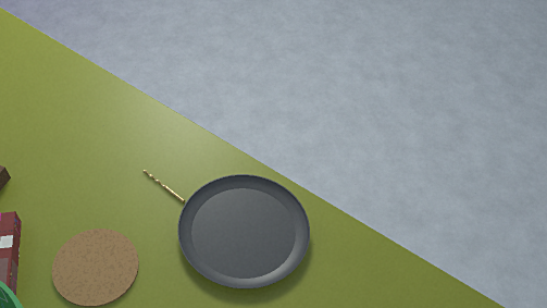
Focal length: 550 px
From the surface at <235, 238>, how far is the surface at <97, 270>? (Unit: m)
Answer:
0.145 m
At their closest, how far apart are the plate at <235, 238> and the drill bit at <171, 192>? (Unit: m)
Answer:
0.007 m
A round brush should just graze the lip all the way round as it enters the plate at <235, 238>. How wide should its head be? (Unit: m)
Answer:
0.136 m
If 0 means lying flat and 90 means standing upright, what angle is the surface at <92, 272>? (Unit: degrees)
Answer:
0 deg
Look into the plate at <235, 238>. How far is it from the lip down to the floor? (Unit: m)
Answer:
0.008 m
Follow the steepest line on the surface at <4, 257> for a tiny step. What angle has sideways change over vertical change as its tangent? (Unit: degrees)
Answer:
88 deg
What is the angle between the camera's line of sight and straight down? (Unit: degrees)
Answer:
39 deg
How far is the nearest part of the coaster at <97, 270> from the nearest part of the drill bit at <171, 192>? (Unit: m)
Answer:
0.071 m
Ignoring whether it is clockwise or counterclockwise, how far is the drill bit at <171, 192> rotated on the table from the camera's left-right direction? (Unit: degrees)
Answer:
39 deg
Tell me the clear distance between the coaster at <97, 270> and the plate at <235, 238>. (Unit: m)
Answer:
0.044 m
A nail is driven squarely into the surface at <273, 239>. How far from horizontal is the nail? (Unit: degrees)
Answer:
90 deg
